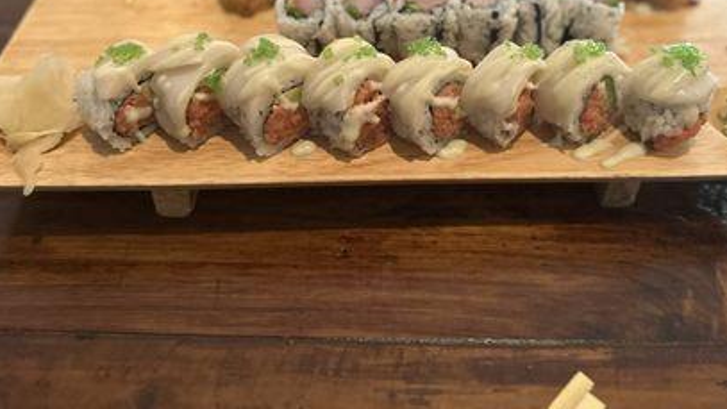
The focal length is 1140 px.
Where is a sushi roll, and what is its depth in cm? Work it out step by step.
Pixel: (349, 95)
Edge pixels: (345, 38), (352, 154)
Size in pixels = sqrt((352 - 345)**2 + (154 - 38)**2) = 116 px
Actual size ~ 6.4 cm
Depth = focal length * actual size / size in pixels = 1140 * 6.4 / 116 = 62.9 cm
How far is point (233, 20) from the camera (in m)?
0.74
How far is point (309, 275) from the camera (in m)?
0.61
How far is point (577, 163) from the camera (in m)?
0.64
